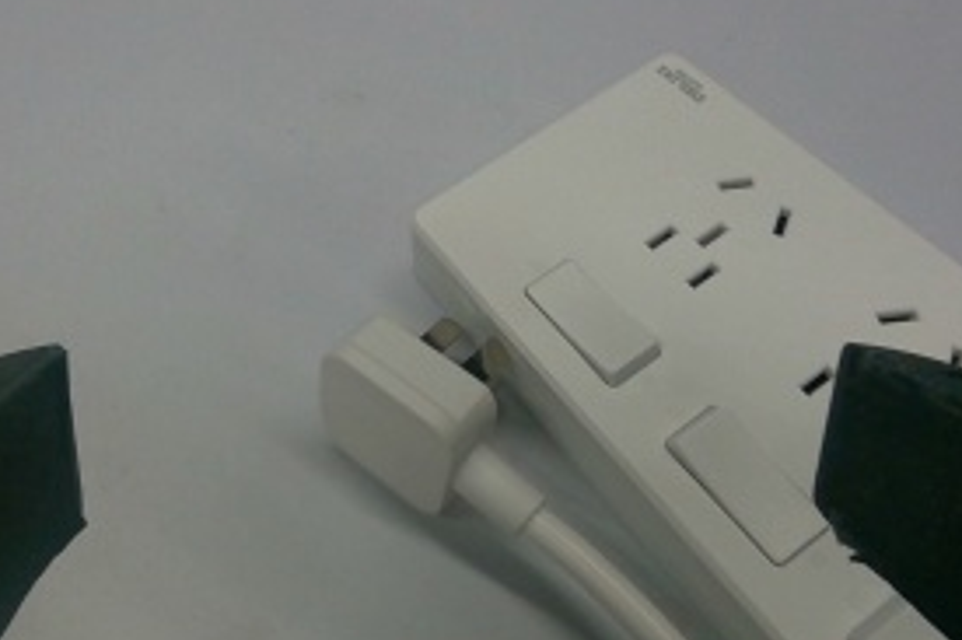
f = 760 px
For the power strip to be centred across the width of the image, it must move to the left.
Given the location of the small white plug at (407,407), the move that brings the power strip at (669,260) there in camera terms is 2.3 inches left, 1.2 inches down and 0.8 inches back.
